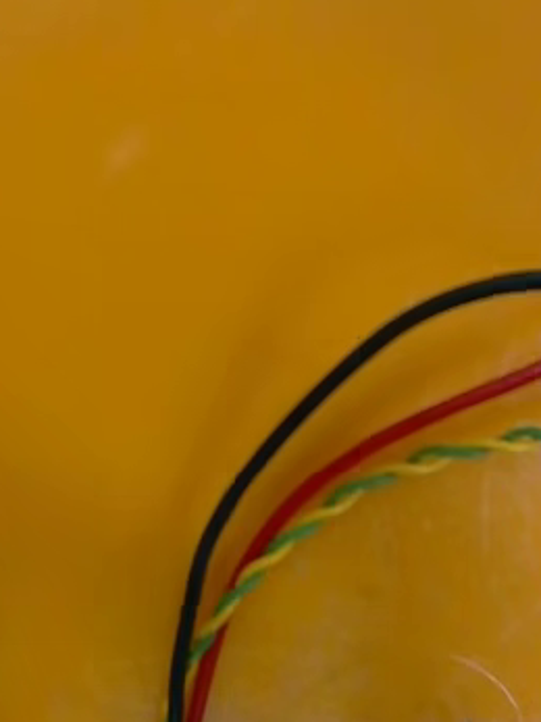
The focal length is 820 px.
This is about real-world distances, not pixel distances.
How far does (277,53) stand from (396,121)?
0.046 ft

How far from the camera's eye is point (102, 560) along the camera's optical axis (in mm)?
95

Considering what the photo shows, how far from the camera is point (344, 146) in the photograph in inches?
3.54

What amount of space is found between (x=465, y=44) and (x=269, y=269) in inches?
1.15

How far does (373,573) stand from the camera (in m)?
0.098

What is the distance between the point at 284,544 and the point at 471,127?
0.162ft

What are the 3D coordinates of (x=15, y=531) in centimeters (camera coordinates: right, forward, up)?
(-3.0, 9.4, -2.0)

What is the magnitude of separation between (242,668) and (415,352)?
0.044m

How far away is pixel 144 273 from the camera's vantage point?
9.0 centimetres

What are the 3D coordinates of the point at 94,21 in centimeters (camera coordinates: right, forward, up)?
(-1.8, 8.6, 3.4)

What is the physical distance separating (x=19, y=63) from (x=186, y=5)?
0.018m

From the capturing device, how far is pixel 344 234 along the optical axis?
91 millimetres

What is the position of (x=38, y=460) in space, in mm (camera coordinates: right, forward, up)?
(-27, 93, -12)

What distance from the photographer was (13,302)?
3.52 inches

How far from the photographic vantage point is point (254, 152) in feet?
0.293

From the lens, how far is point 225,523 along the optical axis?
0.314 ft

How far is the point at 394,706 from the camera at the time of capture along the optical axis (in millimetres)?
102
